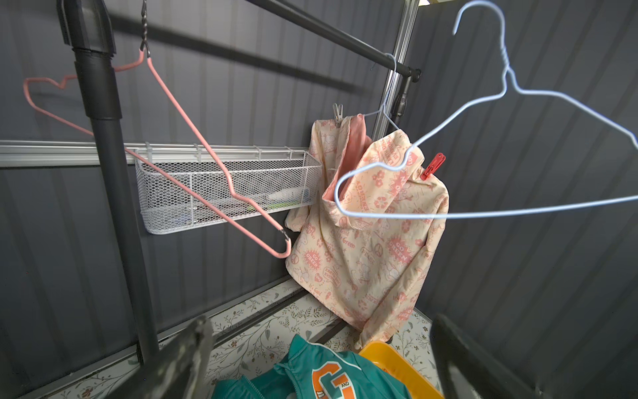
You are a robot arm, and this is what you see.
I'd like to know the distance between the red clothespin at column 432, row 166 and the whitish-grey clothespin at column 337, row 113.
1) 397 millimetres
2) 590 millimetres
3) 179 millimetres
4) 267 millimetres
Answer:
4
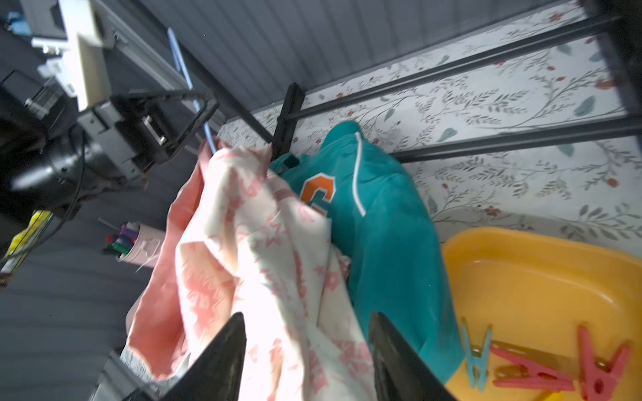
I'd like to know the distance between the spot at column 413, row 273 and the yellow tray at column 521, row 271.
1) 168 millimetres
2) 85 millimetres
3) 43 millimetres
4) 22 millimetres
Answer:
1
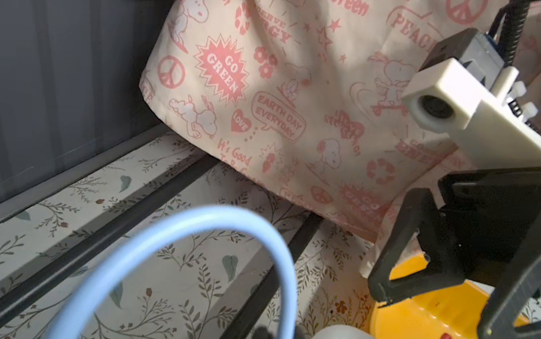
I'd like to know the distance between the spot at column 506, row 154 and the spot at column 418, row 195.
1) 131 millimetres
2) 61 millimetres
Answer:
2
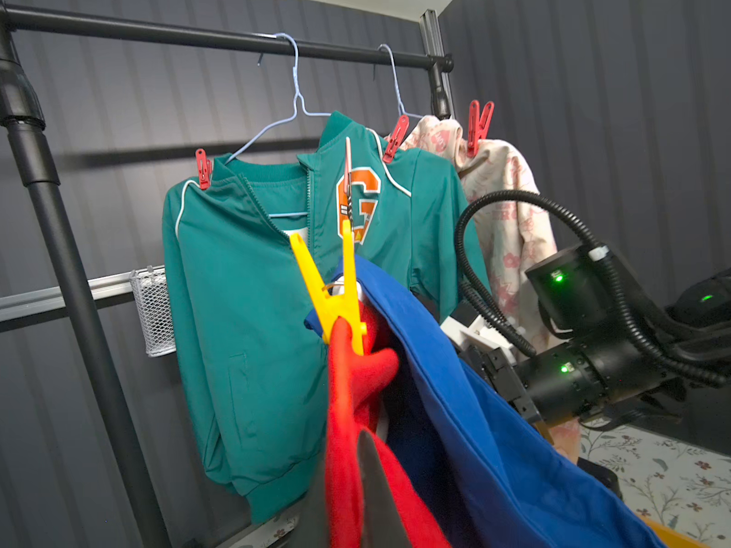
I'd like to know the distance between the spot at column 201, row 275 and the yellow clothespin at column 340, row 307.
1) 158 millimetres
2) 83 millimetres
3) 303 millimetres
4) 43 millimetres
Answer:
3
